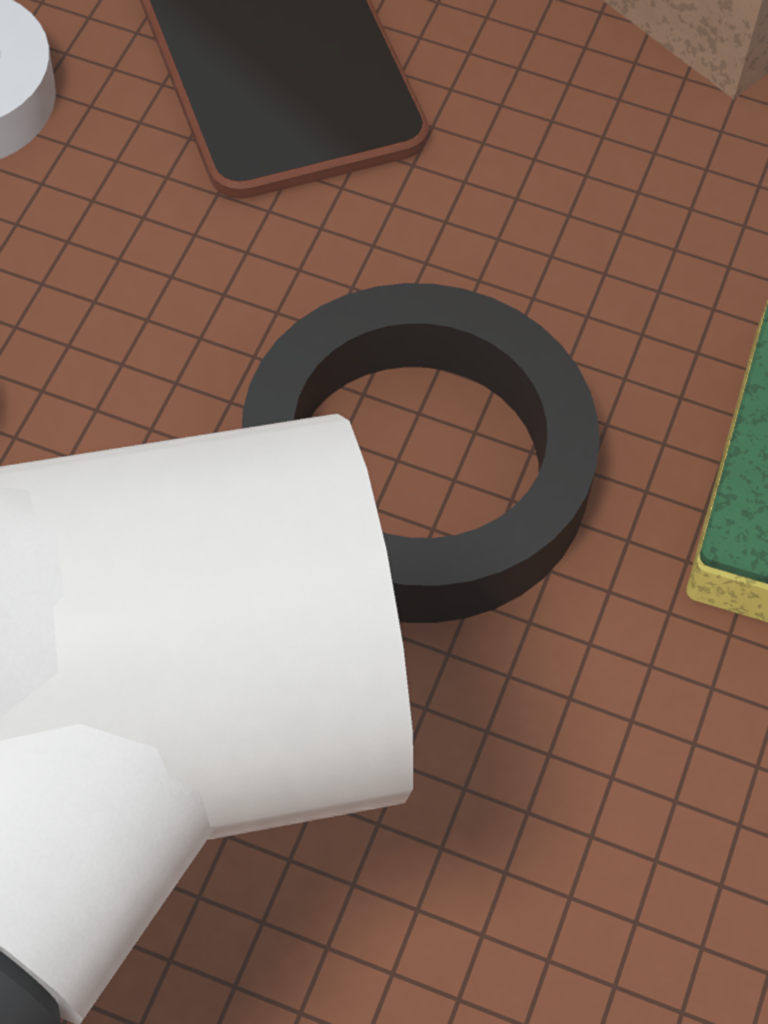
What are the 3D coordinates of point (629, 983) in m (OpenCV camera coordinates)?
(0.066, 0.126, 0.492)

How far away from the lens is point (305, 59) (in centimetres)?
64.2

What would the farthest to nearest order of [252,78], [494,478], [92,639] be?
1. [252,78]
2. [494,478]
3. [92,639]

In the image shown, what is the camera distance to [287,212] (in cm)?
61.9

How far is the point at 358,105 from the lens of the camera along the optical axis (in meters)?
0.633

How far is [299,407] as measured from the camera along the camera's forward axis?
559 millimetres

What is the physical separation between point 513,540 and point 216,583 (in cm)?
20.2

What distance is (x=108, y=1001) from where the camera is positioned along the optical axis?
0.485 meters

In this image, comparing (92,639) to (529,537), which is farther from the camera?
(529,537)

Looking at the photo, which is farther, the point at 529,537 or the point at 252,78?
the point at 252,78

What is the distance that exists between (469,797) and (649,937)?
6.2cm

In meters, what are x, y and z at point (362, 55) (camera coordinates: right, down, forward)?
(-0.008, -0.160, 0.644)

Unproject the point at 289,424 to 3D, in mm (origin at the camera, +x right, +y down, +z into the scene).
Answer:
(-19, -18, 379)

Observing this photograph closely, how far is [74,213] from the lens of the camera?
61.5 cm

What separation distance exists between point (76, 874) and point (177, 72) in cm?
37.5

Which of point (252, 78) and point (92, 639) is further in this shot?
point (252, 78)

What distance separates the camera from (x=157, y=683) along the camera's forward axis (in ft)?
1.108

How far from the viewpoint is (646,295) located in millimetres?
606

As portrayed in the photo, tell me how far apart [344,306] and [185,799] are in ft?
0.832

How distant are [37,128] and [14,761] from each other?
349 millimetres

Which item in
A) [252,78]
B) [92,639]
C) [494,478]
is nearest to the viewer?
[92,639]

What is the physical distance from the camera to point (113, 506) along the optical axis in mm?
349

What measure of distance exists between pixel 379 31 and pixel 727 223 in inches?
5.55
